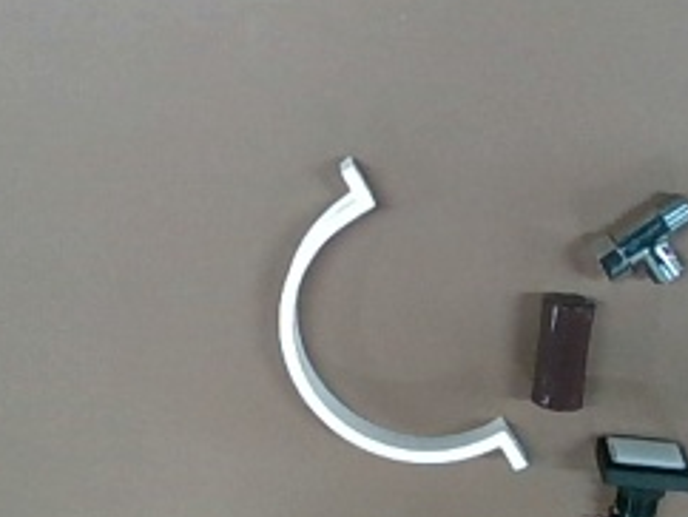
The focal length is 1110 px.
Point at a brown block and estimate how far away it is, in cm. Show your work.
Position in the image: (558, 353)
Edges: (555, 411), (570, 292)
Apparent size = sqrt((570 - 555)^2 + (411 - 292)^2) = 120 px
True size ≈ 6.6 cm
Distance from the camera = focal length * true size / apparent size = 1110 * 6.6 / 120 = 61.0 cm
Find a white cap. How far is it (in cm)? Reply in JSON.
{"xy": [643, 478], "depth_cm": 60.7}
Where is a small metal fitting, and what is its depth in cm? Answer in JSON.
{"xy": [655, 242], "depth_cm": 59.8}
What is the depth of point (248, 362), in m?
0.64
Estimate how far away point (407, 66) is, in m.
0.61
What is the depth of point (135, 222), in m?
0.63
